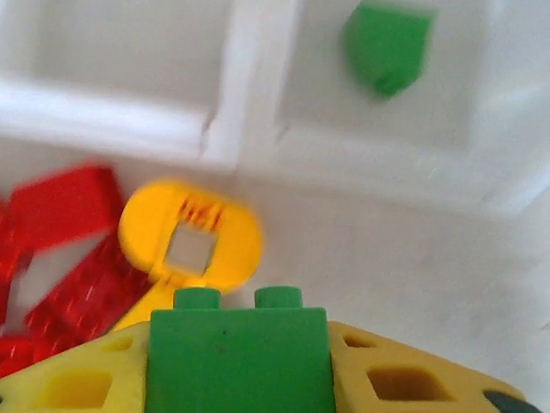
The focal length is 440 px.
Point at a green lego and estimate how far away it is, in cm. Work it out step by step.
Pixel: (241, 379)
Edges: (148, 367), (330, 367)
Span in the image = 330 - 148 = 182 px
Physical span ≈ 3.0 cm
Depth = focal length · physical span / span in the image = 440 · 3.0 / 182 = 7.3 cm
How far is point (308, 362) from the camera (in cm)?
7.1
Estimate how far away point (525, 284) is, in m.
0.217
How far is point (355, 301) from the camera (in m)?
0.219
